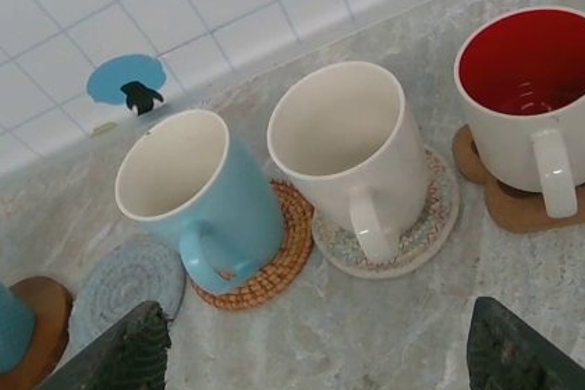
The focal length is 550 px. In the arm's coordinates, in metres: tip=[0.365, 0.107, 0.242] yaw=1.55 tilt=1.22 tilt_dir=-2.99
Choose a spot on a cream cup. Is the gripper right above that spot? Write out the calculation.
Cream cup: at (350, 151)
Where the gripper would land: below the image
Offset right in the image ~ -0.057 m
Offset up in the image ~ 0.198 m
Image right, in the arm's axes = (cos(yaw), sin(yaw)) = (cos(1.55), sin(1.55)) = (0.021, 1.000)
Image up, in the arm's axes = (-sin(yaw), cos(yaw)) = (-1.000, 0.021)
Move = offset right * image right + offset up * image up = -0.057 * (0.021, 1.000) + 0.198 * (-1.000, 0.021) = (-0.199, -0.053) m
New position = tip + move = (0.365, 0.107) + (-0.199, -0.053) = (0.166, 0.054) m
Distance to move = sqrt((-0.199)**2 + (-0.053)**2) = 0.206 m
Lined up (within 0.02 m)? 0.206 >= 0.02, so no
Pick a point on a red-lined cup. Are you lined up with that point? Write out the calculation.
Red-lined cup: at (538, 94)
Where the gripper would land: below the image
Offset right in the image ~ 0.068 m
Offset up in the image ~ 0.224 m
Image right, in the arm's axes = (cos(yaw), sin(yaw)) = (cos(1.55), sin(1.55)) = (0.021, 1.000)
Image up, in the arm's axes = (-sin(yaw), cos(yaw)) = (-1.000, 0.021)
Move = offset right * image right + offset up * image up = 0.068 * (0.021, 1.000) + 0.224 * (-1.000, 0.021) = (-0.223, 0.073) m
New position = tip + move = (0.365, 0.107) + (-0.223, 0.073) = (0.142, 0.180) m
Distance to move = sqrt((-0.223)**2 + 0.073**2) = 0.235 m
Lined up (within 0.02 m)? 0.235 >= 0.02, so no
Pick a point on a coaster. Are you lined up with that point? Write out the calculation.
Coaster: at (127, 277)
Where the gripper would land: below the image
Offset right in the image ~ -0.264 m
Offset up in the image ~ 0.164 m
Image right, in the arm's axes = (cos(yaw), sin(yaw)) = (cos(1.55), sin(1.55)) = (0.021, 1.000)
Image up, in the arm's axes = (-sin(yaw), cos(yaw)) = (-1.000, 0.021)
Move = offset right * image right + offset up * image up = -0.264 * (0.021, 1.000) + 0.164 * (-1.000, 0.021) = (-0.170, -0.261) m
New position = tip + move = (0.365, 0.107) + (-0.170, -0.261) = (0.195, -0.154) m
Distance to move = sqrt((-0.170)**2 + (-0.261)**2) = 0.311 m
Lined up (within 0.02 m)? 0.311 >= 0.02, so no
